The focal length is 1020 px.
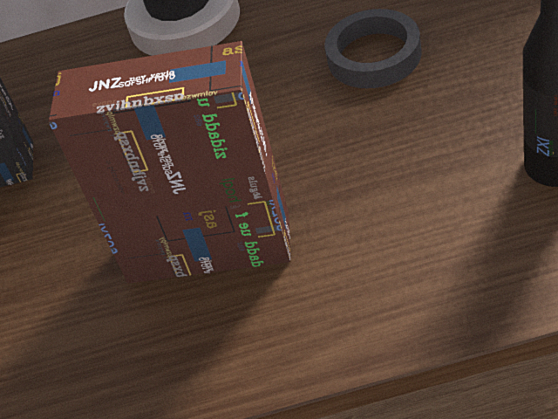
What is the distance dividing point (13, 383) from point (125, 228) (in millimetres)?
173

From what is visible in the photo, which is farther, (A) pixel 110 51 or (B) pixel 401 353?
(A) pixel 110 51

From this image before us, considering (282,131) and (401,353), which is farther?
(282,131)

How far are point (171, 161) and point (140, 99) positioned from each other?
6.6cm

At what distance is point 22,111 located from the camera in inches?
45.93

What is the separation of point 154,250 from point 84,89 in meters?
0.177

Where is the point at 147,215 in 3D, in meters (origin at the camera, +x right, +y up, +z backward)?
(-0.115, -0.005, -0.893)

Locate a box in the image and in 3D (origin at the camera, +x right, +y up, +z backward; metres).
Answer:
(174, 161), at (-0.086, 0.039, -0.844)

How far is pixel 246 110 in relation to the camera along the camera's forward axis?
0.803m

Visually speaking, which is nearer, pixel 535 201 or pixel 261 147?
pixel 261 147

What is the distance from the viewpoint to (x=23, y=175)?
1081 millimetres

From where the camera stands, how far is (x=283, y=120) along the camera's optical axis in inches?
42.33

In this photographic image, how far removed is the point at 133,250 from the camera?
0.929 m

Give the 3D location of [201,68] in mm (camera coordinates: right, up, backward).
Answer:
(-62, 113, -813)

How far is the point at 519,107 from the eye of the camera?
1.023 metres

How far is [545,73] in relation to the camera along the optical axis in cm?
85.0

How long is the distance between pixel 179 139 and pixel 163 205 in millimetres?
82

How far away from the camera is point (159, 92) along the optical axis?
2.636 feet
